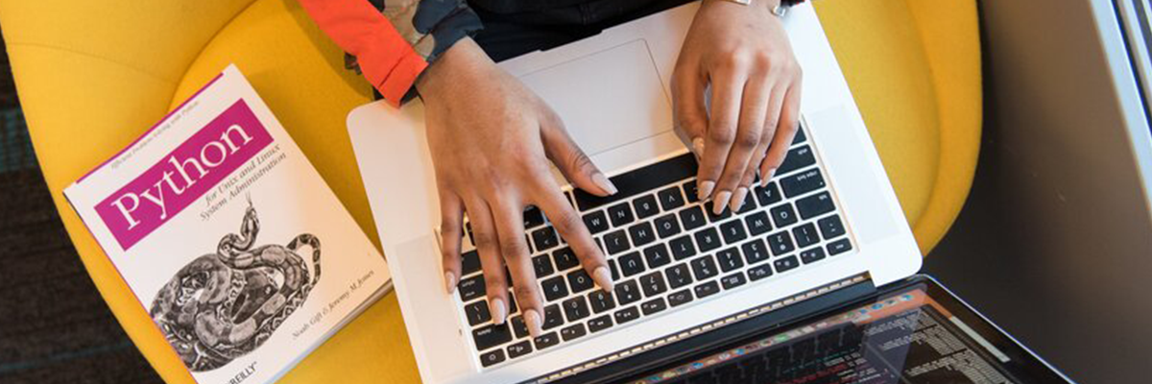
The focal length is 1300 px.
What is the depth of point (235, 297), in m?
0.933
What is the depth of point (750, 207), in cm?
91.3
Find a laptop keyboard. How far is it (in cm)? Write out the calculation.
Location: (661, 252)
Edges: (468, 315), (830, 198)
Apparent size = sqrt((830 - 468)^2 + (315 - 198)^2) = 380 px
True size ≈ 26.5 cm
Depth = focal length * true size / apparent size = 1300 * 26.5 / 380 = 90.7 cm
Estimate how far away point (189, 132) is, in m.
0.957
